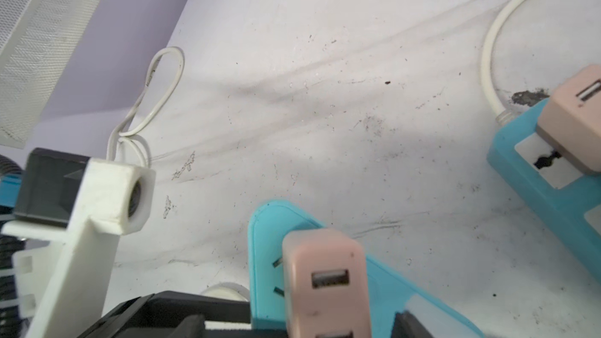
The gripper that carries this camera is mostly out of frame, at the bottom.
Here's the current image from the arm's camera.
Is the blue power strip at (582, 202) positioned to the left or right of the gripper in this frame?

Right.

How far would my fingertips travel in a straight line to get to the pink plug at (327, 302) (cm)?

Approx. 1.5cm.

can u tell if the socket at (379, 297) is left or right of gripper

Right.

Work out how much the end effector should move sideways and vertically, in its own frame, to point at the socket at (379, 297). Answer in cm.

Right 4.1cm; down 2.7cm.

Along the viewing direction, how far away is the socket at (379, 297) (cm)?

Approx. 13.7cm.

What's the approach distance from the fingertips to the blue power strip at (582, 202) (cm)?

Approx. 7.4cm.

